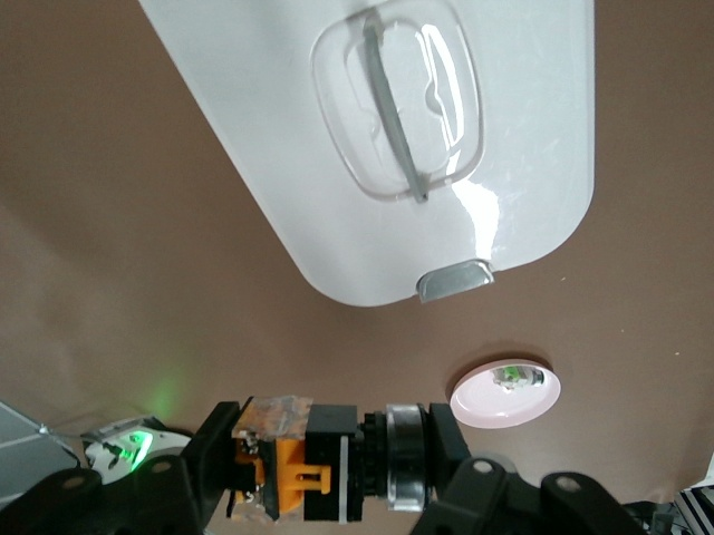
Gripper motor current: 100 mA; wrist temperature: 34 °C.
Has the spot at pixel (455, 175) got more than 30 inches of space between it and the camera? Answer in JSON.
Answer: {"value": false}
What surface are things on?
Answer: They are on a plain brown surface.
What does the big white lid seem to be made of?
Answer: It seems to be made of plastic.
So how far away from us is the spot at pixel (586, 90) in this picture? Use inches. Answer in JSON.
Answer: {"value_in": 10.6}
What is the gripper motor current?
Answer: The gripper motor current is 100 mA.
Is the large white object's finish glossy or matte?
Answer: Glossy.
the depth at the spot at (302, 464)? Use inches. Answer in JSON.
Answer: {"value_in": 5.3}
